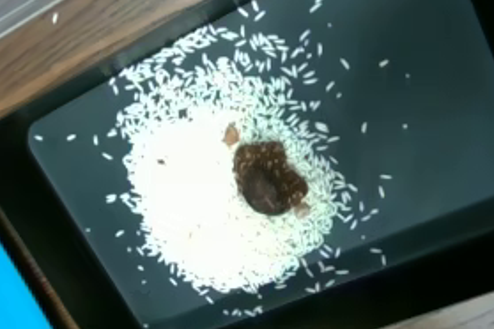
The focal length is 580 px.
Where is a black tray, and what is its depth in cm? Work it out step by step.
Pixel: (486, 223)
Edge pixels: (211, 0), (387, 323)
Apparent size = √((387 − 211)² + (323 − 0)²) = 368 px
True size ≈ 19.7 cm
Depth = focal length × true size / apparent size = 580 × 19.7 / 368 = 31.0 cm
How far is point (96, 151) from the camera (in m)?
0.33
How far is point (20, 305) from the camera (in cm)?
38.5
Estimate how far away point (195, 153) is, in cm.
32.1
